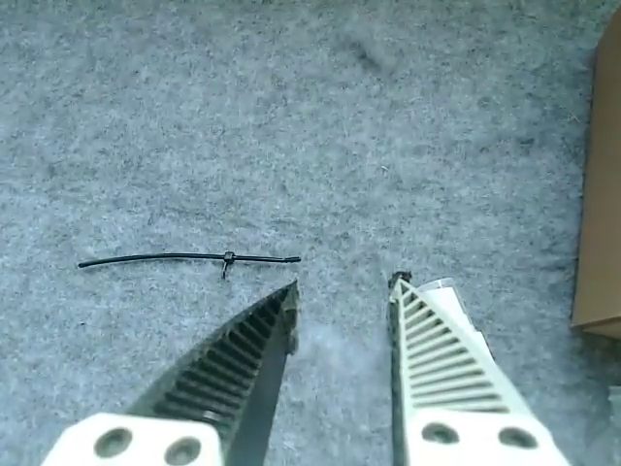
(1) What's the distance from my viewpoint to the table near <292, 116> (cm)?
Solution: 23.3 cm.
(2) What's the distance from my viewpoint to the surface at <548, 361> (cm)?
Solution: 18.4 cm.
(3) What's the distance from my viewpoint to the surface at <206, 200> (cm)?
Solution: 22.3 cm.
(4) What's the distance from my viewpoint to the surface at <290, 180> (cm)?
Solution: 22.2 cm.
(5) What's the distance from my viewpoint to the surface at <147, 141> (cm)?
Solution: 23.8 cm.
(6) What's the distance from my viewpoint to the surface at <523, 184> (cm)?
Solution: 20.8 cm.
